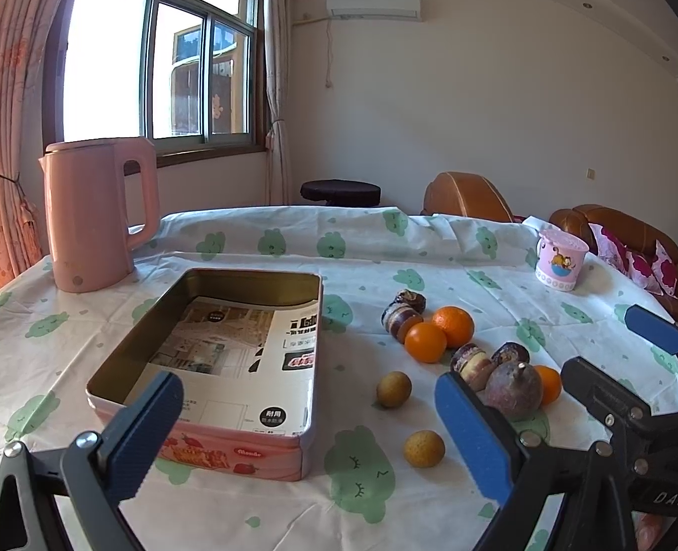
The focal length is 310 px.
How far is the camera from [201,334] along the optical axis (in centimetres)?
27.6

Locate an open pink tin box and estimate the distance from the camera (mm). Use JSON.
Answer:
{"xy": [237, 386], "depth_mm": 221}

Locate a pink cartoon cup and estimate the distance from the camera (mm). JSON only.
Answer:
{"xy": [561, 261], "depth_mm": 418}

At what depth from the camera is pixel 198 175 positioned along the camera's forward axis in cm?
156.2

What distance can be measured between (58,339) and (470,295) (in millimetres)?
519

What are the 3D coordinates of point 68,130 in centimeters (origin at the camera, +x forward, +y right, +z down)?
(74.1, -104.0, -60.1)

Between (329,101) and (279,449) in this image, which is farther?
(329,101)

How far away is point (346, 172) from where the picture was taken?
100.19 inches

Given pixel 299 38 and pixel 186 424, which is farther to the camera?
pixel 299 38

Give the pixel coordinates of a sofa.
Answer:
[633,230]

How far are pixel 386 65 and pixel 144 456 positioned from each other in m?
2.786

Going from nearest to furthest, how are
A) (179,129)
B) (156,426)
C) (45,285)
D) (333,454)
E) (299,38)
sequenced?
(156,426) → (333,454) → (45,285) → (179,129) → (299,38)

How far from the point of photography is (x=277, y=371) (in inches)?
9.53

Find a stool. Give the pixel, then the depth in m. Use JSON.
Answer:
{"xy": [340, 193], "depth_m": 2.093}

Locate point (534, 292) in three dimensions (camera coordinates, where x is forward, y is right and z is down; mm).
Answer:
(419, 316, 23)

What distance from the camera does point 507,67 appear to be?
73.93 inches

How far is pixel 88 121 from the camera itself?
2.727 feet

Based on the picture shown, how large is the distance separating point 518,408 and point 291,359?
192 mm

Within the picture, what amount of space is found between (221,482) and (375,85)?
271.9 cm

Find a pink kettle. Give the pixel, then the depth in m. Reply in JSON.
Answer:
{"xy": [92, 216], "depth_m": 0.308}

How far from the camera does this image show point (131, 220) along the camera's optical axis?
3.720 ft

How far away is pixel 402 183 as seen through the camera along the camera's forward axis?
2506 millimetres
